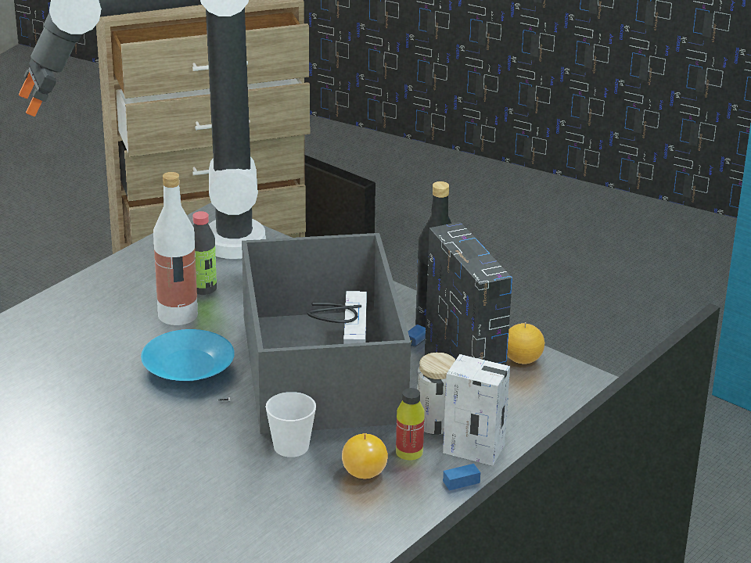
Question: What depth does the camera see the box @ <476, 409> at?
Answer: about 288 cm

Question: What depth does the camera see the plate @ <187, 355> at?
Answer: about 319 cm

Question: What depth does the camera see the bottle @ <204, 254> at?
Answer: about 333 cm

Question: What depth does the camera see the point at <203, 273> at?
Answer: about 335 cm

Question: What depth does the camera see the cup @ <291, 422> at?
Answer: about 288 cm

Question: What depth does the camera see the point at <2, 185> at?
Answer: about 559 cm

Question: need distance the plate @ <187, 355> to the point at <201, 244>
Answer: about 25 cm

